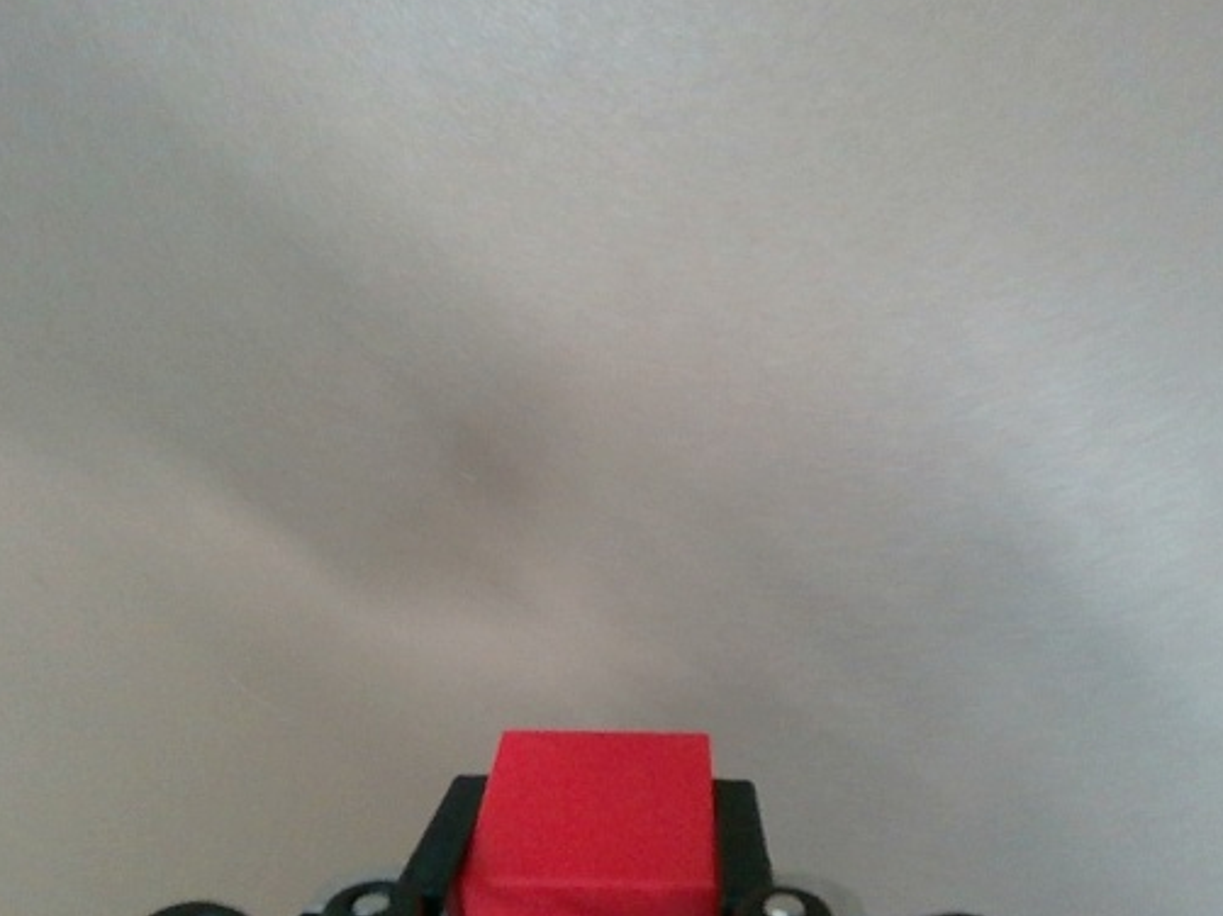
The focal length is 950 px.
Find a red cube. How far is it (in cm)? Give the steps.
Position in the image: (593, 885)
Edge pixels: (464, 896), (719, 896)
Size in the image = 719 - 464 = 255 px
Real size: about 3.4 cm
Depth = focal length * real size / size in the image = 950 * 3.4 / 255 = 12.7 cm
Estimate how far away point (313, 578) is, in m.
0.23
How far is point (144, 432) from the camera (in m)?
0.22
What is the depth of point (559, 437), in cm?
21.7
